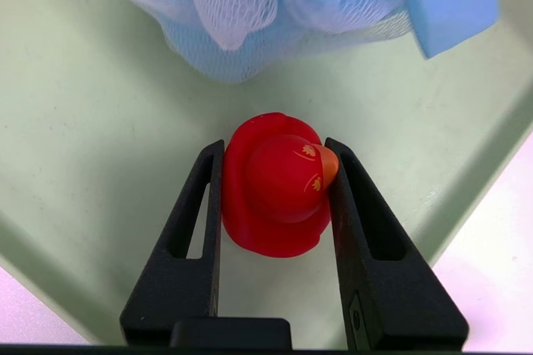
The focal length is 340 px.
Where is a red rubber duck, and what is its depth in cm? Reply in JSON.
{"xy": [280, 168], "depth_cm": 10.0}
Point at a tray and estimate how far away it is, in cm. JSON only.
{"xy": [62, 118], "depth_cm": 13.3}
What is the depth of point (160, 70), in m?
0.140
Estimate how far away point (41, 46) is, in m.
0.134
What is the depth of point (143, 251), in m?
0.133
